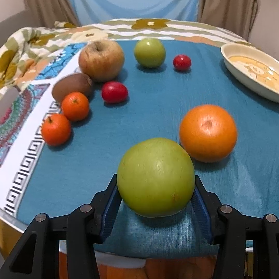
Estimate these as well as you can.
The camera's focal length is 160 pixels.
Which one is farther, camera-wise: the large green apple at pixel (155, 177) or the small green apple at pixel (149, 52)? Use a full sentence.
Of the large green apple at pixel (155, 177) and the small green apple at pixel (149, 52), the one sitting further away is the small green apple.
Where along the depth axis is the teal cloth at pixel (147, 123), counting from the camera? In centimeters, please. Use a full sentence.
Seen from the camera, the teal cloth at pixel (147, 123) lies at a depth of 18.7 centimeters.
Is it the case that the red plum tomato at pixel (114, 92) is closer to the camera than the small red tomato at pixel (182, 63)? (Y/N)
Y
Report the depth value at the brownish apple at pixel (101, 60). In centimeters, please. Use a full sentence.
The brownish apple at pixel (101, 60) lies at roughly 19.7 centimeters from the camera.
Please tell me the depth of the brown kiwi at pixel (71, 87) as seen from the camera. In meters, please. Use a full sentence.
The brown kiwi at pixel (71, 87) lies at roughly 0.195 meters from the camera.
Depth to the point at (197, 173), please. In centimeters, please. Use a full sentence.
In camera coordinates, the point at (197, 173) has a depth of 14.6 centimeters.
